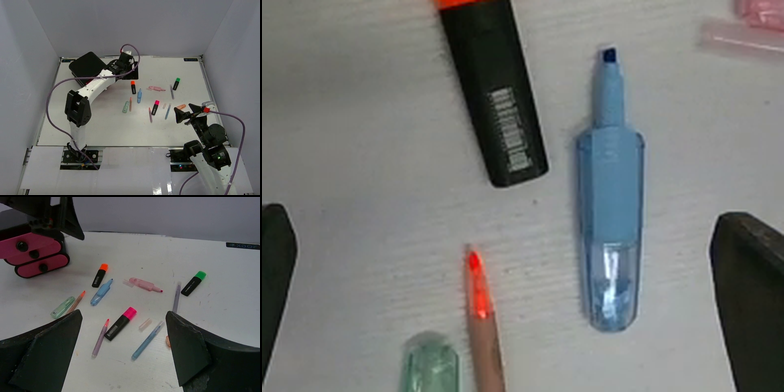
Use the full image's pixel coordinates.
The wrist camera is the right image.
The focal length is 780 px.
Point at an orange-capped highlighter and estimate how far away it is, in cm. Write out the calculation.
Pixel: (482, 44)
Endpoints: (450, 58), (519, 41)
Size in the image = √((519 - 450)² + (58 - 41)²) = 71 px
Real size ≈ 2.7 cm
Distance = focal length × real size / size in the image = 780 × 2.7 / 71 = 29.7 cm
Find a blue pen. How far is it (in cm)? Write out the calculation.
Pixel: (609, 192)
Endpoints: (610, 48), (610, 331)
Size in the image = 331 - 48 = 283 px
Real size ≈ 11.7 cm
Distance = focal length × real size / size in the image = 780 × 11.7 / 283 = 32.2 cm
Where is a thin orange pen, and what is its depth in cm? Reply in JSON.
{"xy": [488, 371], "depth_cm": 31.8}
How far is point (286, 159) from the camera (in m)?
0.300
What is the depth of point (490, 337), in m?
0.316
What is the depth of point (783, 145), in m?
0.339
